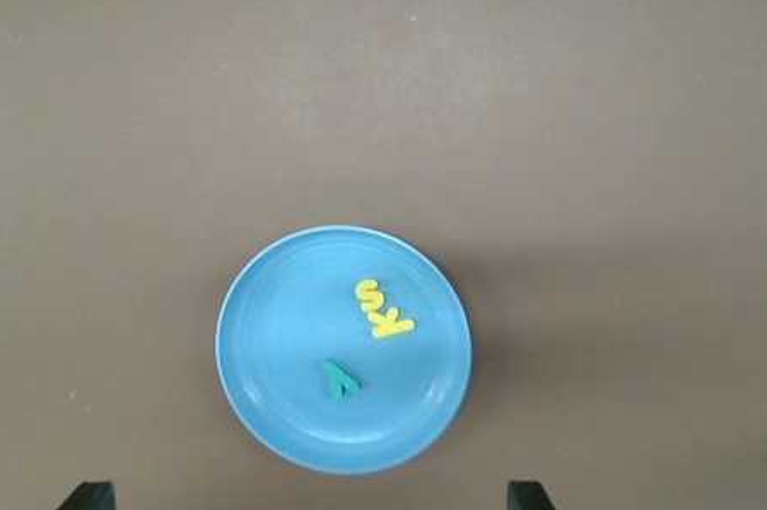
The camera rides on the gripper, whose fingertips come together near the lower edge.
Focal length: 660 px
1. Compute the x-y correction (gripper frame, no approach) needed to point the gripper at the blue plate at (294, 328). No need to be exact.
It's 4 cm left and 3 cm down in the gripper's frame.
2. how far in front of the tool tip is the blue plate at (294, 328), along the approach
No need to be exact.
It's 36 cm.
